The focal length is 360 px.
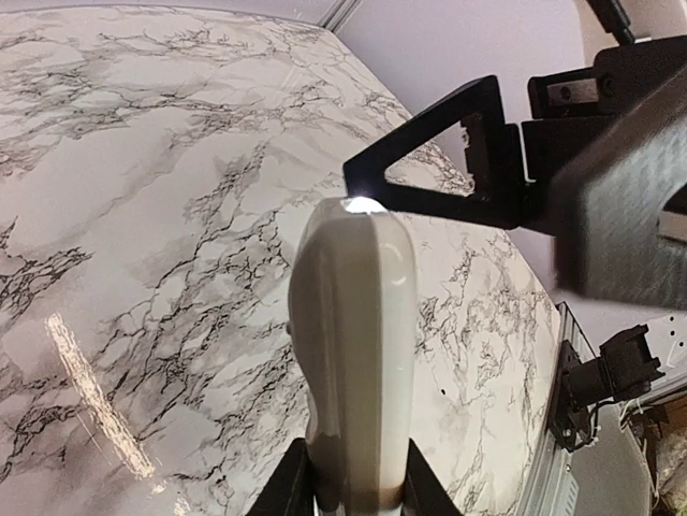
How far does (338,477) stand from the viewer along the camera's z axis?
61mm

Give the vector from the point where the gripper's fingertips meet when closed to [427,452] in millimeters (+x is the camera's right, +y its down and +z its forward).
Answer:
(60, 92, 161)

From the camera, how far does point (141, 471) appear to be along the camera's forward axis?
0.14 meters

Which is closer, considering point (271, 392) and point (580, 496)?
point (271, 392)

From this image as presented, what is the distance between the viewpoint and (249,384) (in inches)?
8.02

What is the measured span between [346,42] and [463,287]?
1.871 feet

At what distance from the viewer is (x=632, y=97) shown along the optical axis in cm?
7.6

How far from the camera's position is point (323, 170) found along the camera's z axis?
13.99 inches

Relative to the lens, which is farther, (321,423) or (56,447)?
(56,447)

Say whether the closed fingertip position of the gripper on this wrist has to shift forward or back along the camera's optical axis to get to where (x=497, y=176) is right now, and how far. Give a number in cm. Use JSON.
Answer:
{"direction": "forward", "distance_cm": 4.6}

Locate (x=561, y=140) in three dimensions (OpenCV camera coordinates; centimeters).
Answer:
(8.6, -5.1, 12.5)

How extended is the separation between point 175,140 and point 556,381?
538 millimetres

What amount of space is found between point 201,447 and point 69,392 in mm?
76

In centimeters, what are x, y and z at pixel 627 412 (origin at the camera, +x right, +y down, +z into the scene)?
(58.6, 30.9, 56.8)

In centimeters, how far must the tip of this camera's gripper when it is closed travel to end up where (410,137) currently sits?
10.6

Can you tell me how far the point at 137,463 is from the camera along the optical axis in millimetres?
142

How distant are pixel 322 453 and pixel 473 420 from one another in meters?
0.29

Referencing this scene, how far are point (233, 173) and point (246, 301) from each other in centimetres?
11.3

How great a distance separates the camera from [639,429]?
58.9 centimetres

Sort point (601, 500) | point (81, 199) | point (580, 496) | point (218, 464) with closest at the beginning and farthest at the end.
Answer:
point (218, 464) < point (81, 199) < point (580, 496) < point (601, 500)

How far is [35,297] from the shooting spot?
0.15 meters

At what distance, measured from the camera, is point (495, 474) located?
283mm

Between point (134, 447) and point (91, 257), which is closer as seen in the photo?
point (134, 447)

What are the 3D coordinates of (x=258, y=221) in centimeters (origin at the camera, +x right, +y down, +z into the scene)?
(-7.1, -3.3, 27.1)

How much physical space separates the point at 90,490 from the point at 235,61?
42.5 centimetres

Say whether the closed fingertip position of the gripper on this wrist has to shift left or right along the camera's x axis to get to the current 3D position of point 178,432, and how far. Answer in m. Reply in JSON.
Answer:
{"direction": "left", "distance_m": 0.092}

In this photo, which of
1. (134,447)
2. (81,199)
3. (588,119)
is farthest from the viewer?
(81,199)
